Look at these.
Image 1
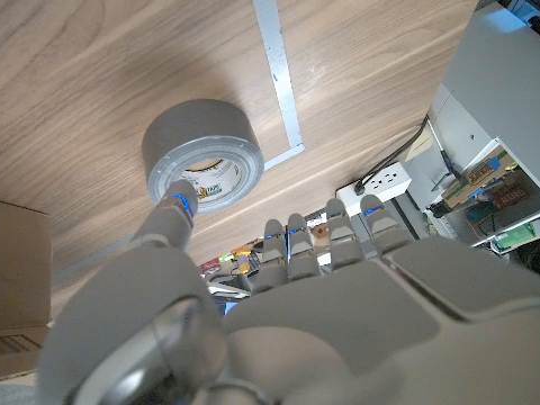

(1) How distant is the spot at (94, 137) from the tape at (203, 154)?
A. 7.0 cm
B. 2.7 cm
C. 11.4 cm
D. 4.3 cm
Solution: C.
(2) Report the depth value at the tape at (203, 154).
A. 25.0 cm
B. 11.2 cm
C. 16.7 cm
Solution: A.
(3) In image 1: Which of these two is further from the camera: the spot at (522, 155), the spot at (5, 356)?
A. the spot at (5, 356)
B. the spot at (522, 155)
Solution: B.
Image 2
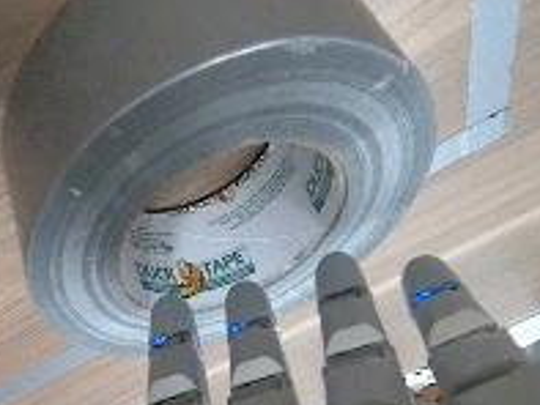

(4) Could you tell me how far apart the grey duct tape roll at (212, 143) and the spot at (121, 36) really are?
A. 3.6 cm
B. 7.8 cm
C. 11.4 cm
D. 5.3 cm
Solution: A.
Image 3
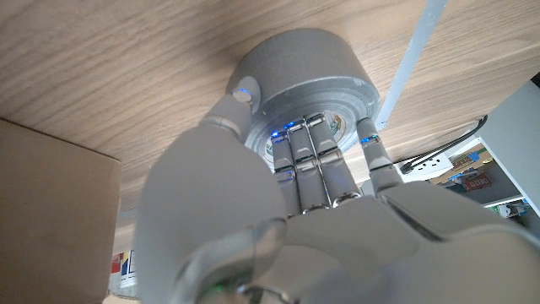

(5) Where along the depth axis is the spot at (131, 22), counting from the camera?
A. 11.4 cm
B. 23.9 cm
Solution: A.
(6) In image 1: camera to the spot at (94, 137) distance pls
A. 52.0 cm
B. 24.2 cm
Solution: B.
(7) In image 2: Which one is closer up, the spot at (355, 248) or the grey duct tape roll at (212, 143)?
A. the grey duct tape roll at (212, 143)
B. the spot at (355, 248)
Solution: A.
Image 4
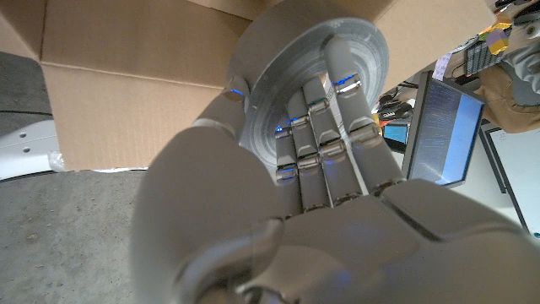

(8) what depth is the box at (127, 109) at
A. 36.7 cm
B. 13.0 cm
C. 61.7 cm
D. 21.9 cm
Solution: D.
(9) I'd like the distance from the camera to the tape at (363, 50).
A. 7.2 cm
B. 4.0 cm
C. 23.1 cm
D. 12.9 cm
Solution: D.
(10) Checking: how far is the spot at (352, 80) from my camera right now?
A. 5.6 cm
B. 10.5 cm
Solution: B.
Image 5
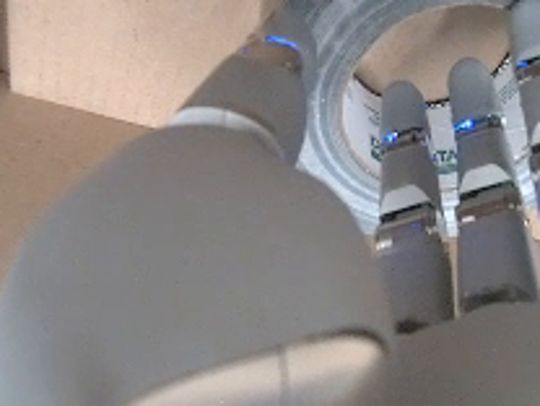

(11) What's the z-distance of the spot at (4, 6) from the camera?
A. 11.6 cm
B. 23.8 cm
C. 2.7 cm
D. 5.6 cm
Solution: B.
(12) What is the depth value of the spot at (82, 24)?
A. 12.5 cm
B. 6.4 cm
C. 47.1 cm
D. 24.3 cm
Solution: D.
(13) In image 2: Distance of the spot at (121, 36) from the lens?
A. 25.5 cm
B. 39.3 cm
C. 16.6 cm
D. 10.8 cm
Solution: C.
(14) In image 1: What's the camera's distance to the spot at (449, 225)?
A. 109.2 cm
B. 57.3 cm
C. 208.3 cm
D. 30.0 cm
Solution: C.
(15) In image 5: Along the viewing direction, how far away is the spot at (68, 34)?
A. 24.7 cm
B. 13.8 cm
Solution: A.
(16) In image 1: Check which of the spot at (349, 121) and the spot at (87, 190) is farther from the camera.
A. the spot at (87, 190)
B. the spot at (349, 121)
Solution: B.
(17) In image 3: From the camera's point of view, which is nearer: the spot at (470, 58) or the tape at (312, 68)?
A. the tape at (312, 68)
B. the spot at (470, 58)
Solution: A.
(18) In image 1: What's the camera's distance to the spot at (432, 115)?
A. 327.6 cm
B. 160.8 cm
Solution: B.
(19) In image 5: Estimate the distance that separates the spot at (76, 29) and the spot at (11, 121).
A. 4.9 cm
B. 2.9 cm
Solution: A.
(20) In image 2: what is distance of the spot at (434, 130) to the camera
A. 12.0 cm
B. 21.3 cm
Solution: B.
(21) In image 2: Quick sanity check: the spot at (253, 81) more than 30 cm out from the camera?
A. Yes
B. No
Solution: B.
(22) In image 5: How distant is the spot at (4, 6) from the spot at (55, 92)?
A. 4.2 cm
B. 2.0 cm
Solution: A.
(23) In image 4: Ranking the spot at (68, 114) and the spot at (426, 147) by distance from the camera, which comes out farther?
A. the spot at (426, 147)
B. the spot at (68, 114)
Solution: A.
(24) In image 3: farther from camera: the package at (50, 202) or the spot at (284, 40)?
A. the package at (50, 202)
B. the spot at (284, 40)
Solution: A.
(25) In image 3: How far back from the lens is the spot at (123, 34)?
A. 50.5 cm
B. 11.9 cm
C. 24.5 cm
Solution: B.
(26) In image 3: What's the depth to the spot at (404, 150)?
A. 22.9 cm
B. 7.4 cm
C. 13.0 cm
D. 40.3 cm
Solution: D.
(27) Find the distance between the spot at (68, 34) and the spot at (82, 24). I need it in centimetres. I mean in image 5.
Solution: 0.8 cm
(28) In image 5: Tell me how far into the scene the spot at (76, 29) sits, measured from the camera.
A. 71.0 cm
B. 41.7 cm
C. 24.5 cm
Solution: C.
